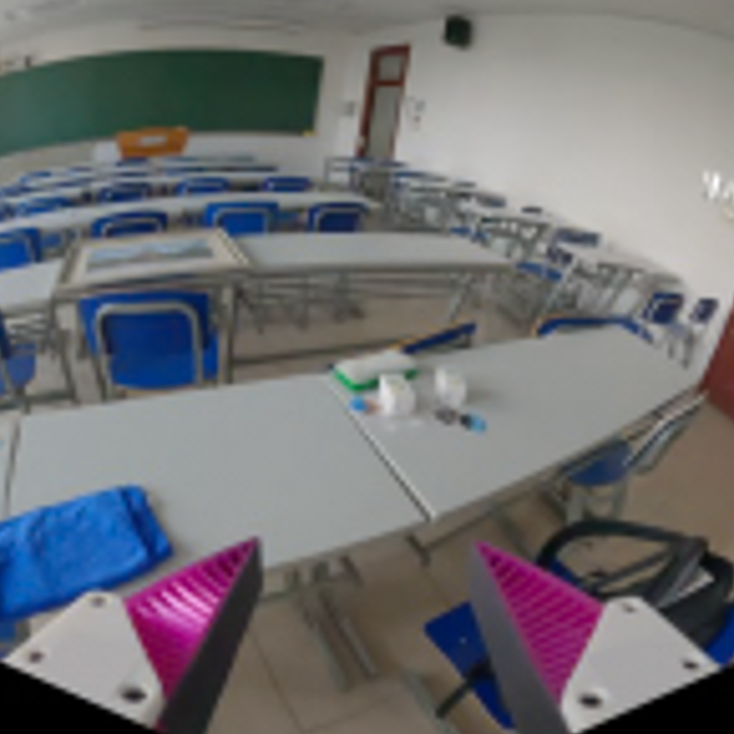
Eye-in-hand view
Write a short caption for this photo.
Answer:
A gripper with two pink-lined fingers faces rows of grey desks and blue chairs in a classroom.
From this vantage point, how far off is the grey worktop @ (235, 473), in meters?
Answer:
0.62
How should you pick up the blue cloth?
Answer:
Pinch a raised fold of the cloth between your fingers and lift it gently, since it is soft and will droop.
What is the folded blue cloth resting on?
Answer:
The nearest grey table
